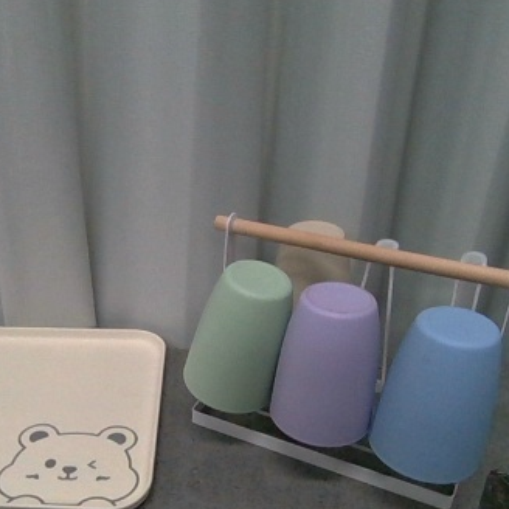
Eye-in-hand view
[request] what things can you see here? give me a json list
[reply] ["green cup", "purple cup", "blue cup", "beige cup", "rack with a wooden bar", "cream tray with a bear drawing", "grey curtain", "dark grey surface"]
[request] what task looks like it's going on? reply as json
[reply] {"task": "probably picking cups off a rack or putting them back on it", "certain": false}
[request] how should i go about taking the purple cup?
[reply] grip it gently around its sides and lift it clear of the rack without knocking the cups next to it.
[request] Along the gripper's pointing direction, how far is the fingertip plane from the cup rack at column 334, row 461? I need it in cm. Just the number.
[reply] 31.6
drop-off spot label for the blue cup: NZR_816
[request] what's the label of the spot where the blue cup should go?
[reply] the blue cup should go to the spot labelled NZR_816.
